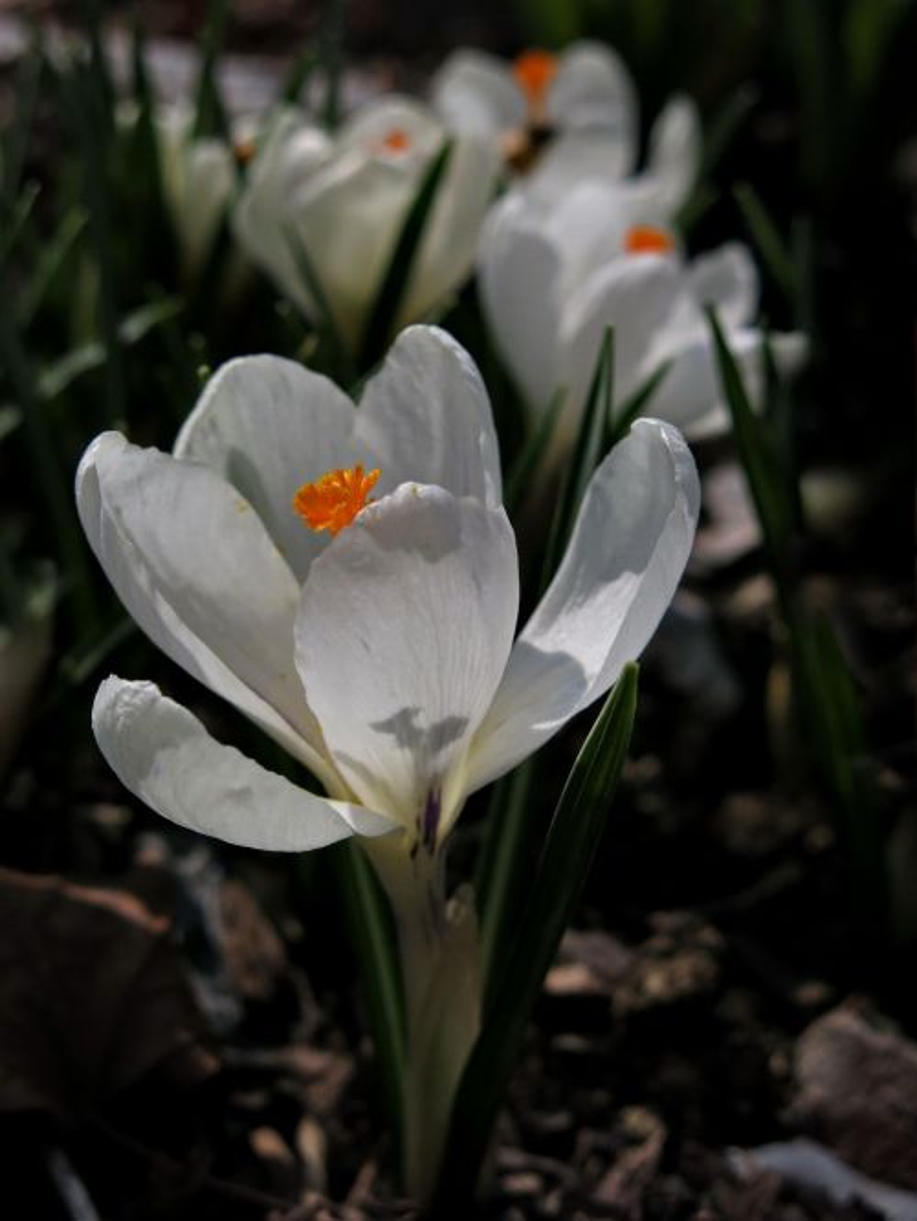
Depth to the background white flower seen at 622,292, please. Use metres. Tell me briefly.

The depth of the background white flower seen at 622,292 is 0.341 metres.

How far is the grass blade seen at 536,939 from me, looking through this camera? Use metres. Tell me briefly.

The grass blade seen at 536,939 lies at roughly 0.265 metres from the camera.

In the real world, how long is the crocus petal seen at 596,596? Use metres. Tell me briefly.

The longest side of the crocus petal seen at 596,596 is approximately 0.042 metres.

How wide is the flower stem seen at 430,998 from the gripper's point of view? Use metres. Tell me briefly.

The span of the flower stem seen at 430,998 from edge to edge is 0.008 metres.

